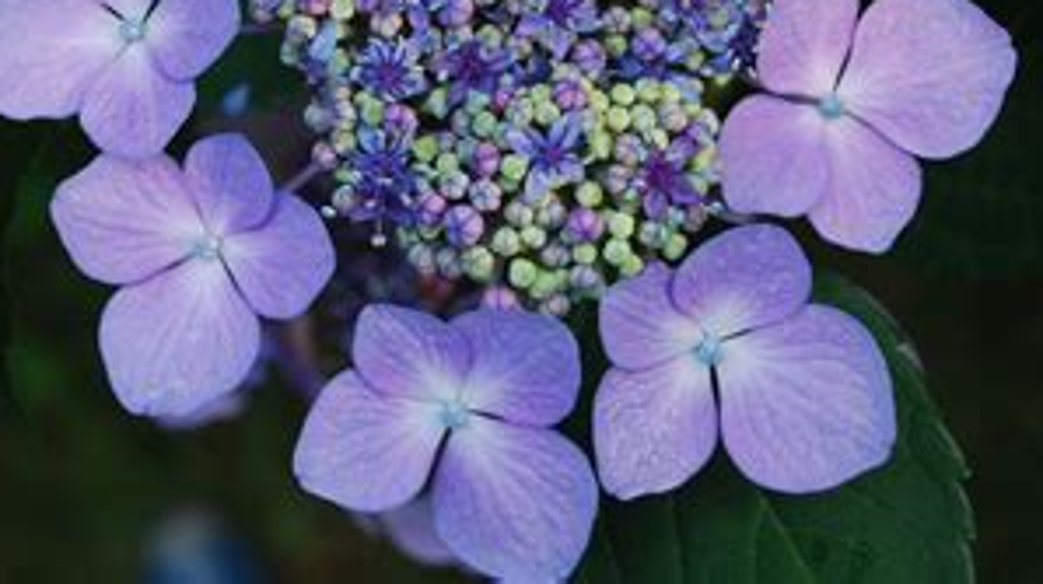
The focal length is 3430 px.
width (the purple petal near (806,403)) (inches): 0.9
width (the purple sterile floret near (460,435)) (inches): 1.3
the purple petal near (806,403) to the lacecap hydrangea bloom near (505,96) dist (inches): 2.0
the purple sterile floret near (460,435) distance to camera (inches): 16.0
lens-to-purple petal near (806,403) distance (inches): 16.0
